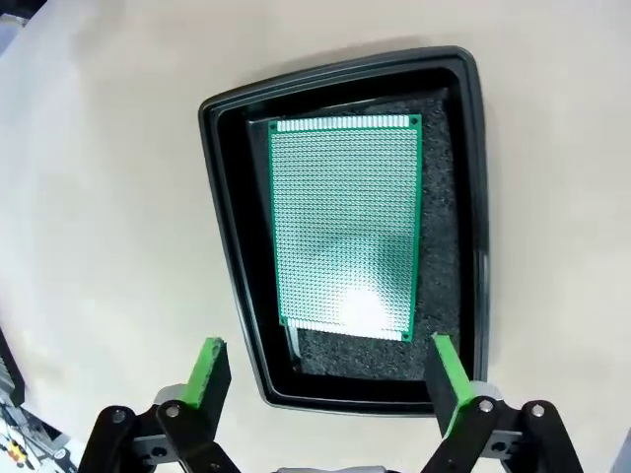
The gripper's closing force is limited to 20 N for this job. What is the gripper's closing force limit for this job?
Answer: The closing force is limited to 20 N.
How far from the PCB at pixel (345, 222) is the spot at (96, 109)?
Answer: 23 cm
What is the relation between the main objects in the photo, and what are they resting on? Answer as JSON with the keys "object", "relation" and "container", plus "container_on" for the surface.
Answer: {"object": "green-edged circuit board", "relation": "in", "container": "black tray", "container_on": "pale surface"}
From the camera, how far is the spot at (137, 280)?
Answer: 27 cm
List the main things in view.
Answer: Perforated circuit board, black tray, gripper fingers, pale surface
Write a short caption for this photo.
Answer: Robot gripper above a circuit board in a black tray
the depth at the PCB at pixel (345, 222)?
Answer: 19 cm
